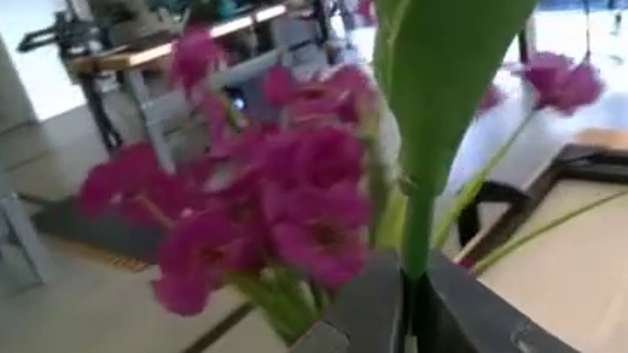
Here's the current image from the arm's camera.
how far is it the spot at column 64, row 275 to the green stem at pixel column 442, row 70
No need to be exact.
Roughly 2.9 m
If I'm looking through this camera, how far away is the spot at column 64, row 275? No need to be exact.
Roughly 2.7 m
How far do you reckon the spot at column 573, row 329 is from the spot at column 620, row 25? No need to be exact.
Roughly 3.7 m
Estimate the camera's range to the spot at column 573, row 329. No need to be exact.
Roughly 0.5 m
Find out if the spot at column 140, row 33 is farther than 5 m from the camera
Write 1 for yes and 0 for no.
0
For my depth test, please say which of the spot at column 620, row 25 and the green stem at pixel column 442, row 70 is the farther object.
The spot at column 620, row 25
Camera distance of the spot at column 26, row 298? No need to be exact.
Roughly 2.6 m
